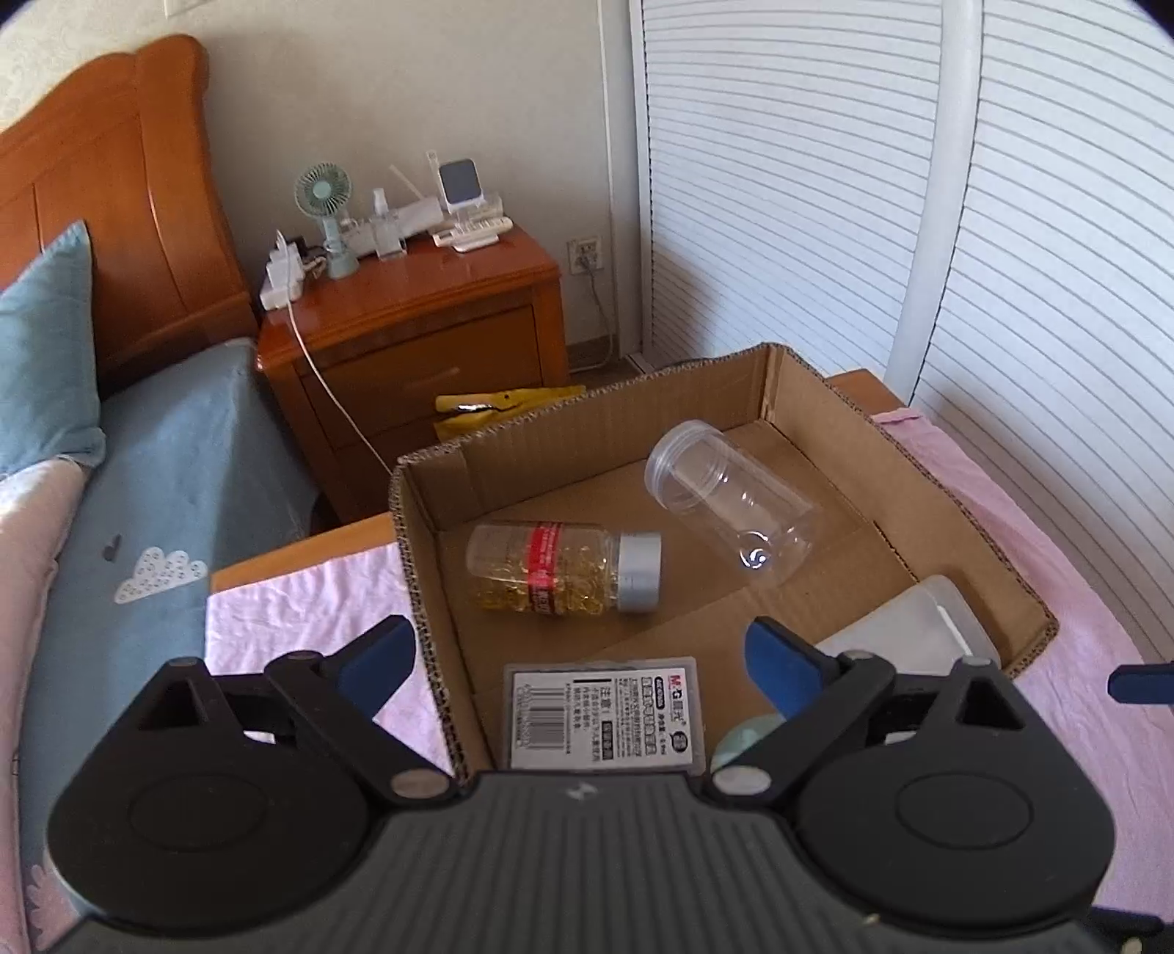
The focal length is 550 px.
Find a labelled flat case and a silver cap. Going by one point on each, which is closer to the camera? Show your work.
Labelled flat case: at (602, 723), depth ≈ 21.7 cm
Silver cap: at (640, 572), depth ≈ 24.3 cm
Compare the depths: 21.7 < 24.3
Answer: labelled flat case
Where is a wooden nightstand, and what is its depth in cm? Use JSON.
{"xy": [412, 323], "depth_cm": 73.1}
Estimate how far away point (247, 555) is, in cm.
52.7
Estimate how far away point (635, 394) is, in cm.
31.2
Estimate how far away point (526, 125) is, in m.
0.928
